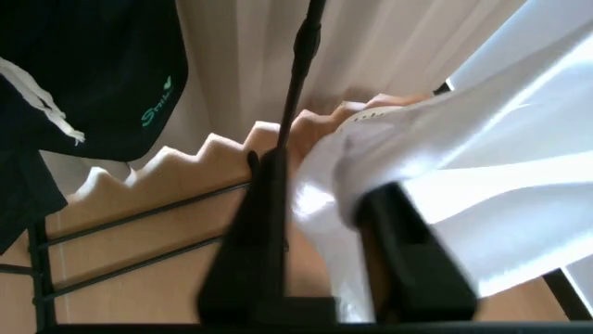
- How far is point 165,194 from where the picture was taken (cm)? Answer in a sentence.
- The camera is separated from point 165,194 by 110.9 centimeters.
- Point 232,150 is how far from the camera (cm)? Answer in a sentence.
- The distance from the camera to point 232,150 is 121.9 centimeters.
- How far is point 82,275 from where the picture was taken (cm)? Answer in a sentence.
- In camera coordinates, point 82,275 has a depth of 96.5 centimeters.
